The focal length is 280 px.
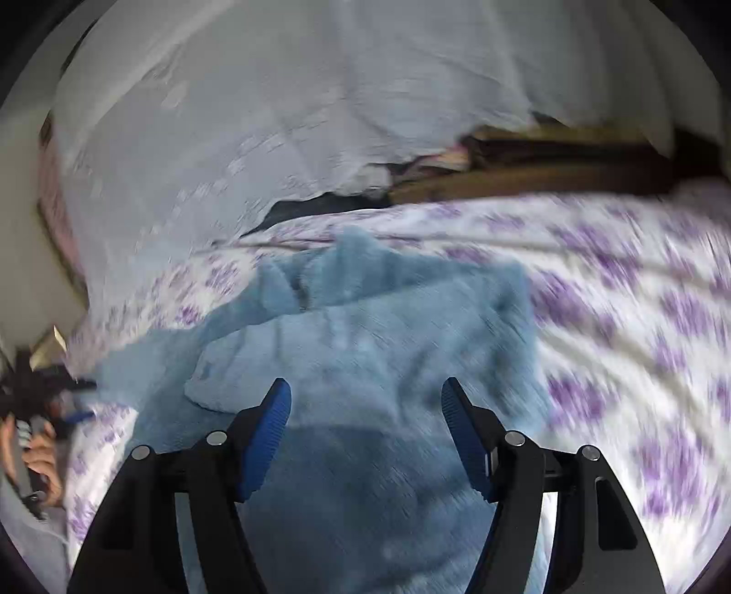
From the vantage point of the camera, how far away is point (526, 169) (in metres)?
0.414

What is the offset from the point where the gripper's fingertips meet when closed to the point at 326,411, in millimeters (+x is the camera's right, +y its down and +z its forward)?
(-27, 31, 44)

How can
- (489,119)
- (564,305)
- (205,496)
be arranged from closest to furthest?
(205,496), (564,305), (489,119)

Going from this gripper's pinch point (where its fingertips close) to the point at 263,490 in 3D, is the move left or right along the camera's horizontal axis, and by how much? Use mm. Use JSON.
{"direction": "left", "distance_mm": 62}

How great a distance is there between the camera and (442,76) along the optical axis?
1.119ft

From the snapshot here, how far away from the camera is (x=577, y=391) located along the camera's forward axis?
0.132 meters

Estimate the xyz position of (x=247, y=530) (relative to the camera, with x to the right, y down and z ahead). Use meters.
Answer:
(-0.067, 0.126, 0.111)

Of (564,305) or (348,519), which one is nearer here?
(348,519)

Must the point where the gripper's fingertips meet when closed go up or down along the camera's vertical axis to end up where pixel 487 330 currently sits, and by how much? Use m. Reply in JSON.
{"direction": "up", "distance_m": 0.021}

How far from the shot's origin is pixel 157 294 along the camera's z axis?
497 mm

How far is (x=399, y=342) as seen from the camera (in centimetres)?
19.8

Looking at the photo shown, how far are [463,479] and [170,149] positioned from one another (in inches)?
31.82

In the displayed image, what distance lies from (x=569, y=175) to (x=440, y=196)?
0.271 metres

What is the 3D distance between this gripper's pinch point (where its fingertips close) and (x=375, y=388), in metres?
0.050

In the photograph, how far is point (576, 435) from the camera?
111 millimetres

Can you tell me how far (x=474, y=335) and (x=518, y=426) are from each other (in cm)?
7.7

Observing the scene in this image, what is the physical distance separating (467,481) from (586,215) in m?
0.290

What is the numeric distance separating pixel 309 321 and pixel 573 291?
221 millimetres

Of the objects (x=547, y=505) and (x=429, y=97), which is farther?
(x=429, y=97)

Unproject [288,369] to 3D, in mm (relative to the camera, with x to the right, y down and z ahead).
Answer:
(-59, 46, 205)

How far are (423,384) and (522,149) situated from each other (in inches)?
19.09

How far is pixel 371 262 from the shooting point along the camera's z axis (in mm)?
270

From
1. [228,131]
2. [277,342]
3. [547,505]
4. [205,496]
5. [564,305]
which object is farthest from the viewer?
[228,131]

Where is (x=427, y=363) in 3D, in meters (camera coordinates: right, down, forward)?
(0.040, 0.036, 0.178)

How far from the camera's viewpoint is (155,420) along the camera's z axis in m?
0.199

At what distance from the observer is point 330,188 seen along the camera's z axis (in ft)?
1.768

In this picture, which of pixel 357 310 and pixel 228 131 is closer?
pixel 357 310
